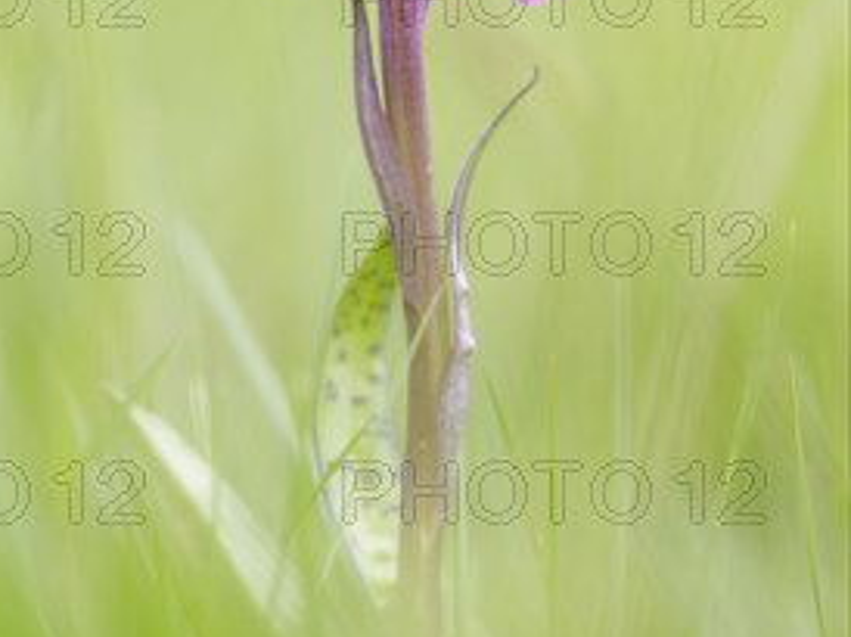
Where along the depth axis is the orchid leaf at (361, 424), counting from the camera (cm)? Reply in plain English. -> Looks like 38.3 cm.
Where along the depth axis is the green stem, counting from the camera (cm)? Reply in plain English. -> Looks like 37.1 cm.
